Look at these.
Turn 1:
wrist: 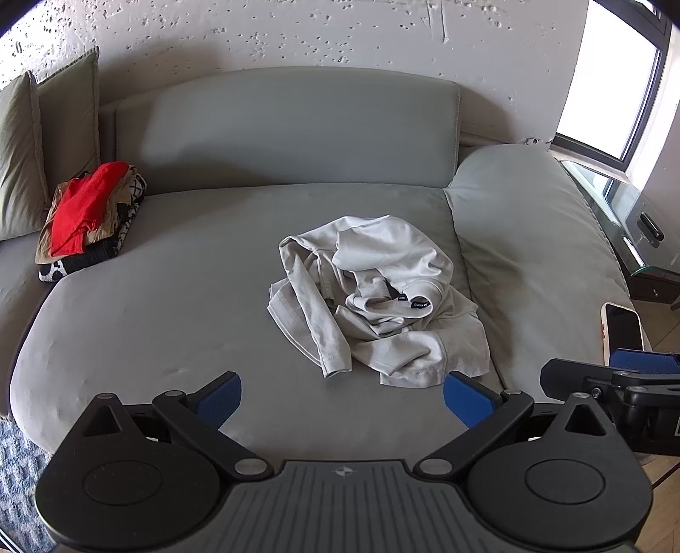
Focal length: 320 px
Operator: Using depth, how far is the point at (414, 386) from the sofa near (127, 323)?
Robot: 16.1 inches.
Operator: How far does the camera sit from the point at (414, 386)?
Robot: 13.5 inches.
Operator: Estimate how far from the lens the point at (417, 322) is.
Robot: 15.4 inches.
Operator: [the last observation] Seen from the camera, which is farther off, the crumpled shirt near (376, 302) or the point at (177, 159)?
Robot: The point at (177, 159).
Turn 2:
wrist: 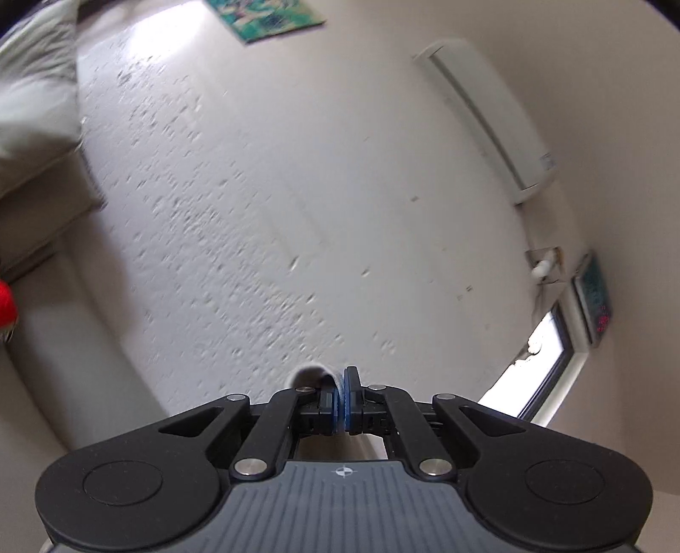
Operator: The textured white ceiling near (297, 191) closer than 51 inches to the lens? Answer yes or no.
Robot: Yes.
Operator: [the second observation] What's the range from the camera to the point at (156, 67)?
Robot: 32.5 inches.
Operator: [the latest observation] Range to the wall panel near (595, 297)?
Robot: 59.2 inches.
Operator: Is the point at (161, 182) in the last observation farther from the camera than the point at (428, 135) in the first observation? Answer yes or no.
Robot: Yes.
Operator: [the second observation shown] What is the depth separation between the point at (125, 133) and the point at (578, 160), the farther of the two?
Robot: 19.7 inches.
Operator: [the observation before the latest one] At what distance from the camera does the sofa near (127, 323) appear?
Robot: 15.2 inches.
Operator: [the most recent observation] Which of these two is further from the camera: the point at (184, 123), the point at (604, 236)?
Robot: The point at (604, 236).
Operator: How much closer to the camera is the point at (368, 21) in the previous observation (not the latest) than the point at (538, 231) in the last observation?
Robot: 32.2 inches.
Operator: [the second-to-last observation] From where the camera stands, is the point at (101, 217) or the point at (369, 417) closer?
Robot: The point at (369, 417).
